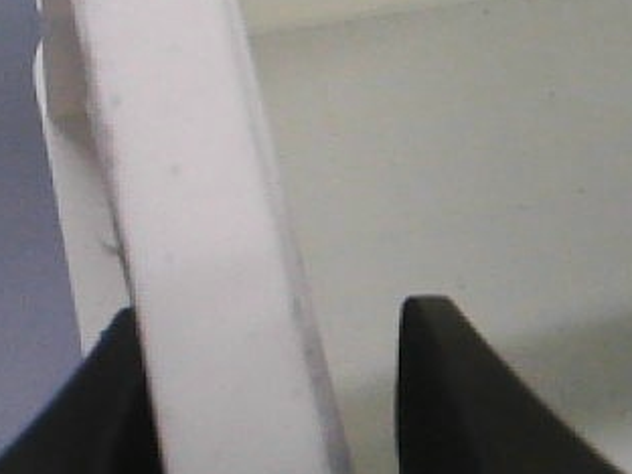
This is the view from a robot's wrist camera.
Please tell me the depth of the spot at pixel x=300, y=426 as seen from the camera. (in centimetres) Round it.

9cm

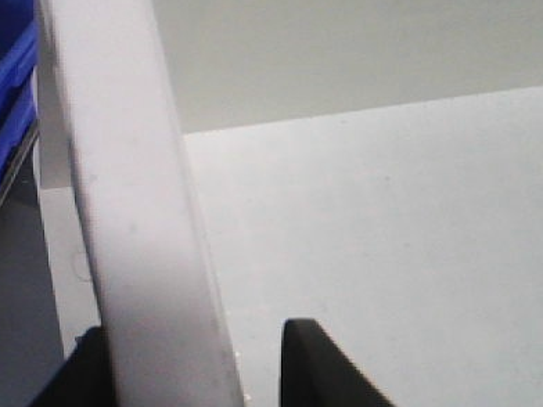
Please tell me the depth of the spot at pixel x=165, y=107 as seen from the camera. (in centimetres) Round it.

11cm

